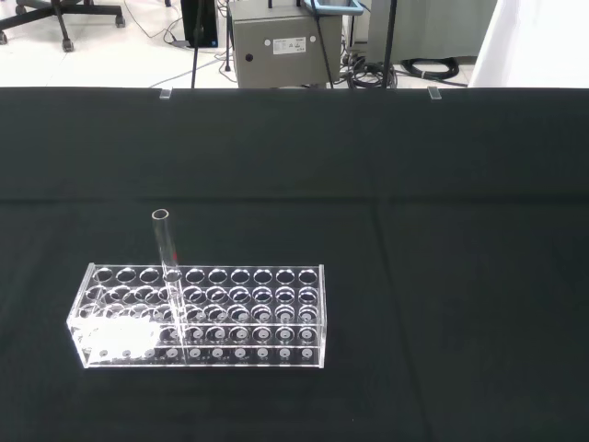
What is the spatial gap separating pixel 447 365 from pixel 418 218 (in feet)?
0.80

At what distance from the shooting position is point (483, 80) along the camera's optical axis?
180.4 centimetres

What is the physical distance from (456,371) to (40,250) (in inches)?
20.63

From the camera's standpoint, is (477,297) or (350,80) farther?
(350,80)

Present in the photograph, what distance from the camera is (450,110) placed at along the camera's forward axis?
40.29 inches

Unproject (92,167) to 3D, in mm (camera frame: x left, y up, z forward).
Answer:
(312, 84, 862)

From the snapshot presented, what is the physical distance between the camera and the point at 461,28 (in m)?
2.54

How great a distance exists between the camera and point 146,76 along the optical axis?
267.4 centimetres

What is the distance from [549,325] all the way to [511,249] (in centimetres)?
12.7

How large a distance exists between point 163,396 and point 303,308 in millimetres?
164

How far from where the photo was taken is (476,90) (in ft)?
3.56

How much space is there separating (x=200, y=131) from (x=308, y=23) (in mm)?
1287

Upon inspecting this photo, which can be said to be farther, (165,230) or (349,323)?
(349,323)

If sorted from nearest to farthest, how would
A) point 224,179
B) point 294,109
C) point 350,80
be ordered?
point 224,179, point 294,109, point 350,80

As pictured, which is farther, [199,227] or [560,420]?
[199,227]

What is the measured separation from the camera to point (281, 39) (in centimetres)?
209.6

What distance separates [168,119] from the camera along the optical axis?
97.5cm

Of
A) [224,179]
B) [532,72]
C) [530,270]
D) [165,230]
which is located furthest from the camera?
[532,72]

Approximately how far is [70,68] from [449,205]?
241.3 centimetres

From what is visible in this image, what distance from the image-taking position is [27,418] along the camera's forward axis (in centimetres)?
54.4

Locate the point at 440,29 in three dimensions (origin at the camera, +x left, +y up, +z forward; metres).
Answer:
(-0.638, 0.858, 2.526)

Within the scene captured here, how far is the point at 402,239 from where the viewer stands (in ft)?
2.47

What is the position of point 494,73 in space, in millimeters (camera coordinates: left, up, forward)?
(-620, 468, 1779)
